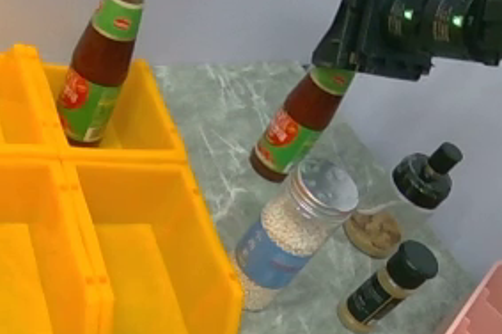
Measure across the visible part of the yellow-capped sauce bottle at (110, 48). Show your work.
Physical span ~ 4.7 cm
Opposite edges: (79, 38), (132, 56)
Span in the image = sqrt((132 - 79)**2 + (56 - 38)**2) = 56 px
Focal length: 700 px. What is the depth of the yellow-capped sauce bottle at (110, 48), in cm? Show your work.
Depth = focal length * physical span / span in the image = 700 * 4.7 / 56 = 58.8 cm
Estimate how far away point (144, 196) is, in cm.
62.4
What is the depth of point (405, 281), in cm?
62.2
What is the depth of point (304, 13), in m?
0.879
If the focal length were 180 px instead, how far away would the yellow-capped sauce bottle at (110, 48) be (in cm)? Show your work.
Depth = focal length * physical span / span in the image = 180 * 4.7 / 56 = 15.1 cm
